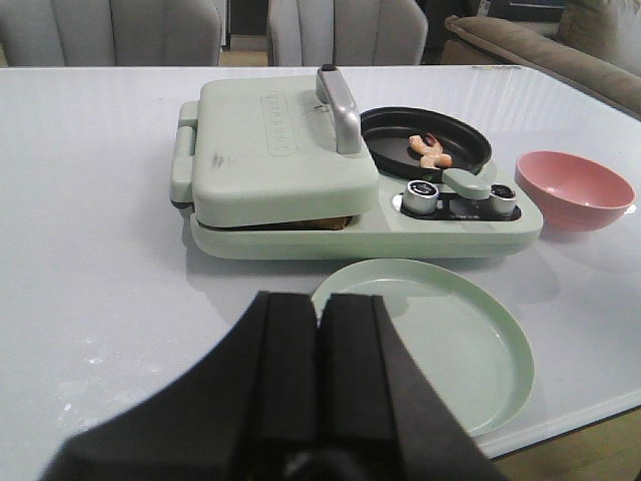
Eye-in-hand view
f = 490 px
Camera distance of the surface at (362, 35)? ~140.5 cm.
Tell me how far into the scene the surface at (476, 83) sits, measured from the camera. ~101.3 cm.
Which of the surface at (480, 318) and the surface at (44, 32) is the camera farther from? The surface at (44, 32).
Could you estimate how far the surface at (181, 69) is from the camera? ~87.8 cm.
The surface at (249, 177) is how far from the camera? ~41.5 cm.
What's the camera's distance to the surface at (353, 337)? ~9.6 cm.
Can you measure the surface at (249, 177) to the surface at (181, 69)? ~55.1 cm.
